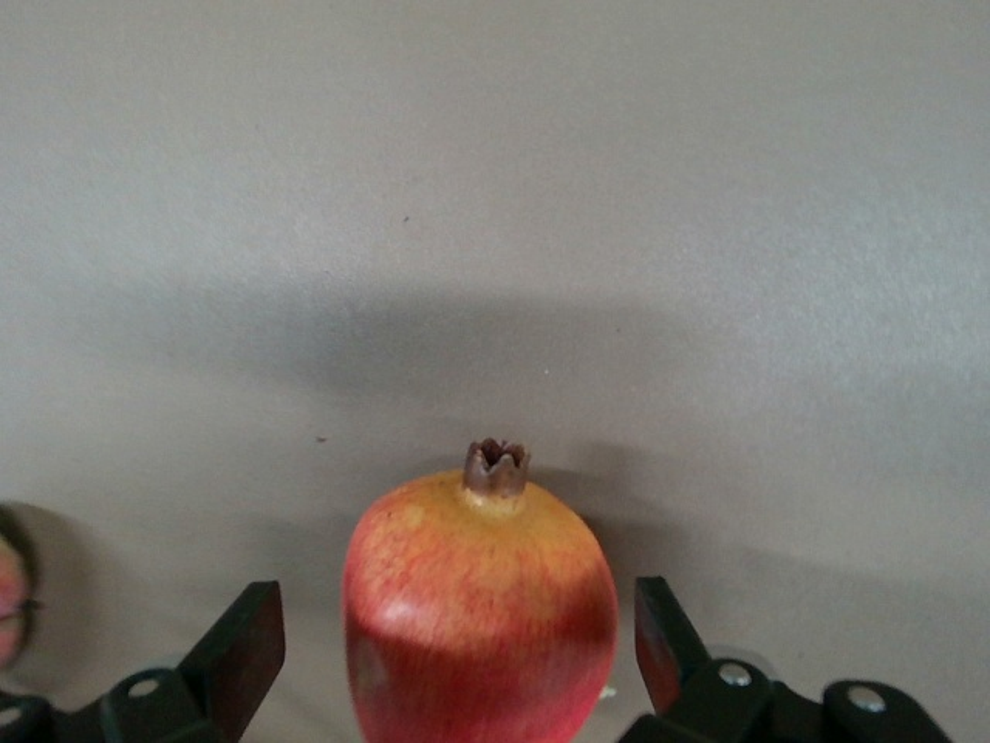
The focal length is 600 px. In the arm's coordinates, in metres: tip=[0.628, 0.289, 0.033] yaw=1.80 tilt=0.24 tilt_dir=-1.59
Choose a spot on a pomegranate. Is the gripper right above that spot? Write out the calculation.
Pomegranate: at (478, 619)
Where the gripper would land: (459, 592)
Offset right in the image ≈ 0.013 m
Offset up in the image ≈ 0.007 m (as if seen from straight overhead; perspective puts the point's pixel below the landing spot)
Image right, in the arm's axes = (cos(yaw), sin(yaw)) = (cos(1.80), sin(1.80)) = (-0.227, 0.974)
Image up, in the arm's axes = (-sin(yaw), cos(yaw)) = (-0.974, -0.227)
Move = offset right × image right + offset up × image up = 0.013 × (-0.227, 0.974) + 0.007 × (-0.974, -0.227) = (-0.010, 0.011) m
Target = tip + move = (0.628, 0.289) + (-0.010, 0.011) = (0.618, 0.300) m
Distance to move = √((-0.010)² + 0.011²) = 0.015 m
Lined up (within 0.02 m)? 0.015 < 0.02, so yes
